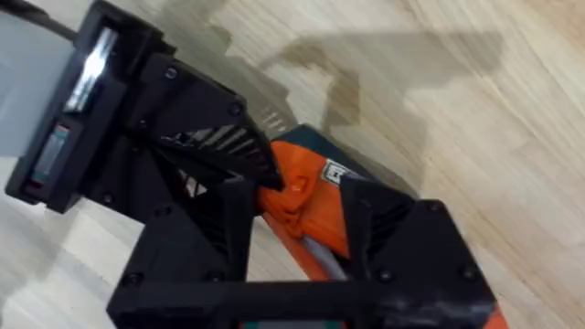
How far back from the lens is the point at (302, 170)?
8.9 in
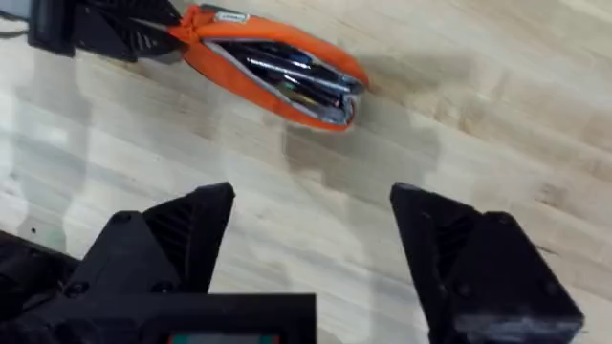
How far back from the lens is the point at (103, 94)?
18.2 in
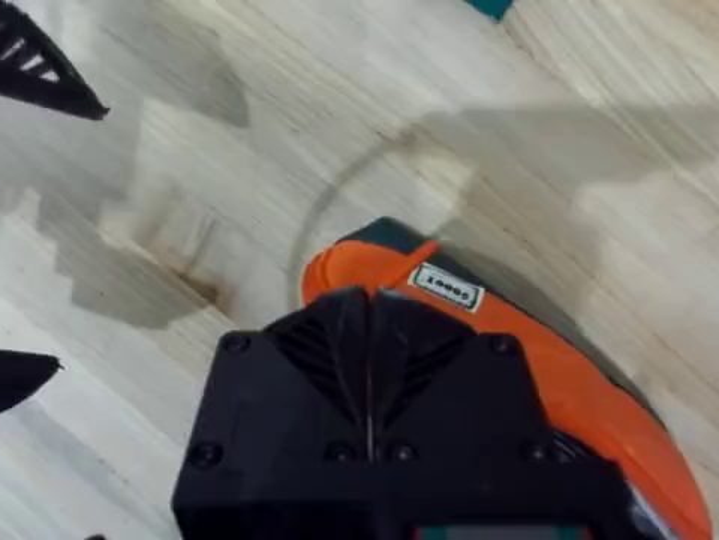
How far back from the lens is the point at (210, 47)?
12.5 in
